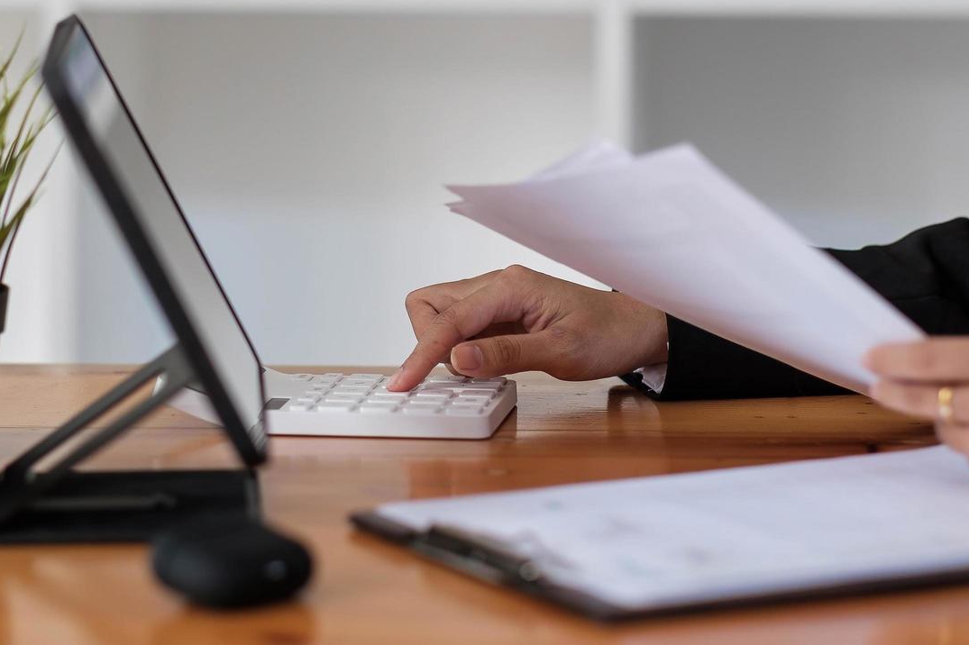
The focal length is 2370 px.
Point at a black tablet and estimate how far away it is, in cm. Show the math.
Pixel: (157, 237)
Edge pixels: (59, 23), (265, 459)
Size in the image = √((265 - 59)² + (459 - 23)²) = 482 px
True size ≈ 22.8 cm
Distance from the camera = focal length × true size / size in the image = 2370 × 22.8 / 482 = 112.1 cm
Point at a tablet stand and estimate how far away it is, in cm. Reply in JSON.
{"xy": [111, 489], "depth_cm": 116.2}
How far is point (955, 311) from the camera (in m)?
1.50
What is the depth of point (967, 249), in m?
1.51
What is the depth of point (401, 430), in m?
1.32
